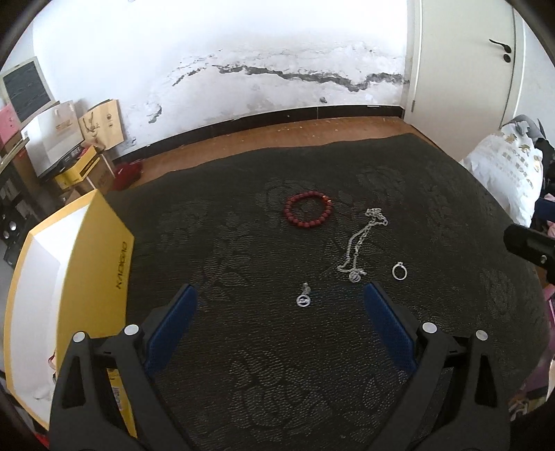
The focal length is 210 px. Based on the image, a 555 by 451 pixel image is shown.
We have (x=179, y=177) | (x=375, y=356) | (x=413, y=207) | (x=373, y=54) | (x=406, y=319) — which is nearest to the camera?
(x=406, y=319)

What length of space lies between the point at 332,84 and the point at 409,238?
1485 millimetres

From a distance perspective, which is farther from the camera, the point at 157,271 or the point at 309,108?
the point at 309,108

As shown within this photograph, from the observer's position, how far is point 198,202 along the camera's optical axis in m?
0.32

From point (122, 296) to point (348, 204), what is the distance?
0.33 metres

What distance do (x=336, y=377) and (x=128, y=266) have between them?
11.54 inches

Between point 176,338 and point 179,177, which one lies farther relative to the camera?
point 179,177

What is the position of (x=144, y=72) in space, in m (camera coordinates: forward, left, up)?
(0.912, 0.885, 1.007)

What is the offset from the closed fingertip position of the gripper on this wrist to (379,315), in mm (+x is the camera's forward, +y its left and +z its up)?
(-43, -49, -9)

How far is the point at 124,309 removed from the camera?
0.20 m

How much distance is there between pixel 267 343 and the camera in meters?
0.18

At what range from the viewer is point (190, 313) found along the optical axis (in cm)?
9.7

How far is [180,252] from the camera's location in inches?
10.33

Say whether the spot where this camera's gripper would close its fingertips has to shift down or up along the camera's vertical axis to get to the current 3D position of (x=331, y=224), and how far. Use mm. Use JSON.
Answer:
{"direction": "up", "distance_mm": 35}

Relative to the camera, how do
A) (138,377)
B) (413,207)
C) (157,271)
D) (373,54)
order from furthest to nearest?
(373,54), (413,207), (157,271), (138,377)

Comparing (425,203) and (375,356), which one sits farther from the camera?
(425,203)

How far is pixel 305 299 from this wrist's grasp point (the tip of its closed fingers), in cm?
9.4

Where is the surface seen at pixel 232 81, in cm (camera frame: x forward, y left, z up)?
(115.5, 30.5, 95.1)

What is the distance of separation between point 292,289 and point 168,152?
62.36 inches

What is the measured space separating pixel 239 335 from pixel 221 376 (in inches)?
1.91

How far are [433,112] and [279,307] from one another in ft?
5.68

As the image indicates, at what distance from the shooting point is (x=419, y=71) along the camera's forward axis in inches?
40.78

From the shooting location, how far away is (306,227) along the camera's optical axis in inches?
10.52

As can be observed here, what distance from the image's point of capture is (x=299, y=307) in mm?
206

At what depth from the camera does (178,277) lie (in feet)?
0.78

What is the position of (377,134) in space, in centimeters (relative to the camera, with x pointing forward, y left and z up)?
(129.9, -70.2, 64.3)

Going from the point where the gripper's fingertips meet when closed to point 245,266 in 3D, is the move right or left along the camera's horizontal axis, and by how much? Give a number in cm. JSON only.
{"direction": "left", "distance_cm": 3.8}
